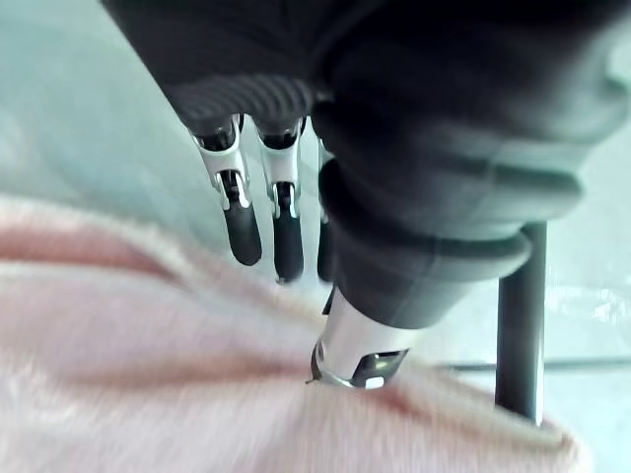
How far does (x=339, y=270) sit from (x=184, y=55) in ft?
0.200

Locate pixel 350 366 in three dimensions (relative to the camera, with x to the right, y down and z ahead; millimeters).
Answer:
(8, 36, 90)

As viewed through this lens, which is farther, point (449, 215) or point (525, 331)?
point (525, 331)

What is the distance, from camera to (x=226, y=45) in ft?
0.206

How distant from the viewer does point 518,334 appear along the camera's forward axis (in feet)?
0.404

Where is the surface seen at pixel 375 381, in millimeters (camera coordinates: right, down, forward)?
(16, 42, 93)

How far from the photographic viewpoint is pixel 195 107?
0.274 ft

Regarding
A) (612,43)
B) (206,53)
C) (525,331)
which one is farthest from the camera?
(525,331)

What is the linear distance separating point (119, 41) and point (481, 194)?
0.201 metres

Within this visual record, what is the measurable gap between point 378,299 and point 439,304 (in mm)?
13

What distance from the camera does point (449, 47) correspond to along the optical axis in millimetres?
44

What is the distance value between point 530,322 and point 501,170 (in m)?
0.101

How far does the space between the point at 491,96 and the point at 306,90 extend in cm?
4.0

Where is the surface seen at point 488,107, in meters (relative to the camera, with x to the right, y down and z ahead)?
(0.026, -0.022, 0.047)

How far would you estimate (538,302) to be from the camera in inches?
4.85

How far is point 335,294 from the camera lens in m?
0.083

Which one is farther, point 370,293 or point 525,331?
point 525,331

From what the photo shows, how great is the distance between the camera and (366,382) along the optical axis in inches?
3.71

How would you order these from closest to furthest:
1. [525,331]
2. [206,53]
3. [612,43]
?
[612,43] < [206,53] < [525,331]

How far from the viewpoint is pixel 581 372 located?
19.2 centimetres

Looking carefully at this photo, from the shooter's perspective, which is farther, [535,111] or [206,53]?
[206,53]

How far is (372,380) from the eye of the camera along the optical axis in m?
0.093
